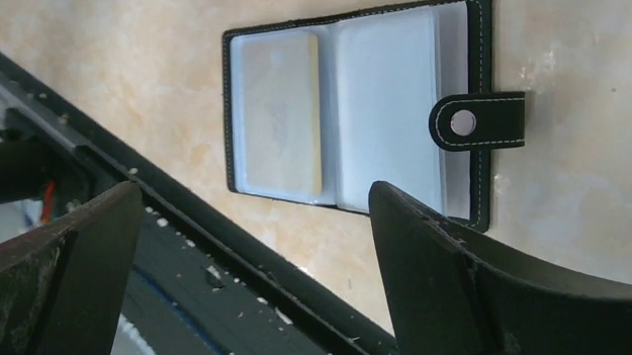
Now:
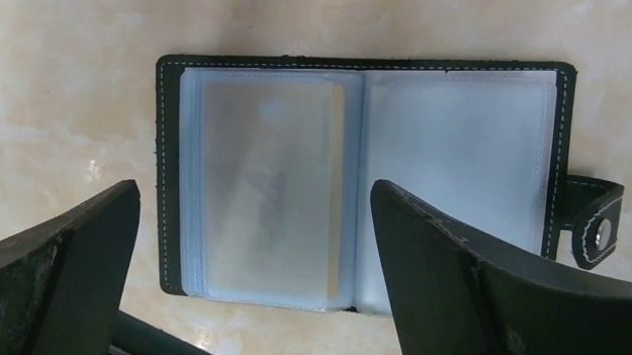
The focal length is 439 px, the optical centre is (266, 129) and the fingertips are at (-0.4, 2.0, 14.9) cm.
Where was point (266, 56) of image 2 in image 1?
[278, 22]
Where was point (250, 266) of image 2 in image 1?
[268, 169]
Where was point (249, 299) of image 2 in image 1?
[268, 193]
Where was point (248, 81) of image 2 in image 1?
[263, 40]
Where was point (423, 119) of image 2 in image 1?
[368, 53]
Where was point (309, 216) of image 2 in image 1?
[300, 131]
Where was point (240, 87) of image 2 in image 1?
[259, 45]
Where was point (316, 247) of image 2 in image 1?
[305, 154]
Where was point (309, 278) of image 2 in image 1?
[302, 177]
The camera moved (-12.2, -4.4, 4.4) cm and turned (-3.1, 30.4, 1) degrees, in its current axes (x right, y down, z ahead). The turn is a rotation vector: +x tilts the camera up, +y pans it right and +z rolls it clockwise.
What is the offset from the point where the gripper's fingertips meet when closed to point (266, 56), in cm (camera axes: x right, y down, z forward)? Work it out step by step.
Match in image 1: (278, 22)
Lens distortion: small
Without the rotation = (278, 22) rotated by (3.1, -30.4, -1) degrees = (20, -19)
Disparity in x = 20 - 266 = -246 px
Pixels from centre = 20 - 266 = -246 px
Depth = (focal length × move right - pixels from centre × move ahead) / disparity = (439 × (-12.2) - (-246) × 4.4) / (-246) = (-5355.8 - (-1082.4)) / (-246) = -4273.4 / (-246) = 17.4 cm
Right of the camera = (x - centre x) × depth / focal length = (266 - 266) × 17.4 / 439 = 0.0 cm
Down from the camera = (y - centre y) × depth / focal length = (56 - 129) × 17.4 / 439 = -2.9 cm
From the fingertips = (right, down, depth) - fingertips = (0.0, -2.9, 17.4) - (-0.4, 2.0, 14.9) = (0.4, -4.9, 2.5) cm
Between the fingers? no
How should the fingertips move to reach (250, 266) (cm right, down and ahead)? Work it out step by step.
Match in image 1: (268, 169)
Lens distortion: small
Without the rotation = (268, 169) rotated by (3.1, -30.4, -1) degrees = (12, 151)
Disparity in x = 12 - 250 = -238 px
Pixels from centre = 12 - 266 = -254 px
Depth = (focal length × move right - pixels from centre × move ahead) / disparity = (439 × (-12.2) - (-254) × 4.4) / (-238) = (-5355.8 - (-1117.6)) / (-238) = -4238.2 / (-238) = 17.8 cm
Right of the camera = (x - centre x) × depth / focal length = (250 - 266) × 17.8 / 439 = -0.6 cm
Down from the camera = (y - centre y) × depth / focal length = (266 - 129) × 17.8 / 439 = 5.6 cm
From the fingertips = (right, down, depth) - fingertips = (-0.6, 5.6, 17.8) - (-0.4, 2.0, 14.9) = (-0.2, 3.6, 2.9) cm
Between the fingers? no
